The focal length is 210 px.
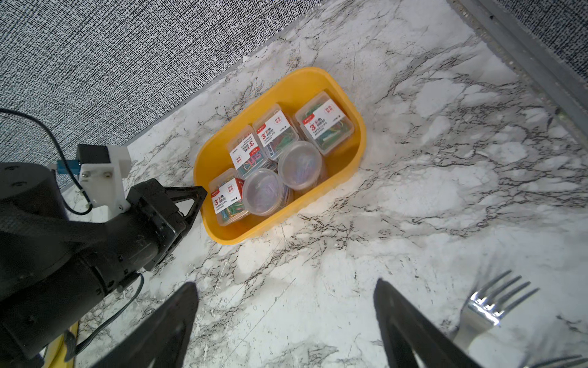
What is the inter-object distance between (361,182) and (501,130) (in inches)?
6.29

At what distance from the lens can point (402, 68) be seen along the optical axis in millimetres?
298

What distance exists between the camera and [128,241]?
0.662 feet

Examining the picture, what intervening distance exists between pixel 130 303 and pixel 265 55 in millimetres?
532

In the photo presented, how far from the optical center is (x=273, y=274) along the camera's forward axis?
30.0 cm

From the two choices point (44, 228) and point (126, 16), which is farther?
point (126, 16)

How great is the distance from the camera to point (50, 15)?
32.2 cm

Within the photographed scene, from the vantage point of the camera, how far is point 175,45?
41.3cm

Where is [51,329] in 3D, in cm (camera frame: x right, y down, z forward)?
(-16.8, 10.1, 14.7)

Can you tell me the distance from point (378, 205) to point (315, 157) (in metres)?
0.100

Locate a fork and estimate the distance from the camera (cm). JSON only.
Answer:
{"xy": [490, 303], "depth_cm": 20.2}

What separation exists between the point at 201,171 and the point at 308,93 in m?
0.202

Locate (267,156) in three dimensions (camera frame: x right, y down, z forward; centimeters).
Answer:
(-2.8, -3.0, 29.9)

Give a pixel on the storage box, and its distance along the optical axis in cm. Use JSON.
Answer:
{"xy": [242, 237], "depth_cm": 27.1}

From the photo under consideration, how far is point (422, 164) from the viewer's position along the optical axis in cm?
25.7

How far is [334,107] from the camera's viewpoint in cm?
27.5

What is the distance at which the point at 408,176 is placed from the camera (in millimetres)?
261

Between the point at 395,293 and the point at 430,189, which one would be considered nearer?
the point at 395,293

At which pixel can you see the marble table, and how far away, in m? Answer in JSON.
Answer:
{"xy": [413, 197], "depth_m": 0.253}

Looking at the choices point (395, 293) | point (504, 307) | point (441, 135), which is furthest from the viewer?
point (441, 135)
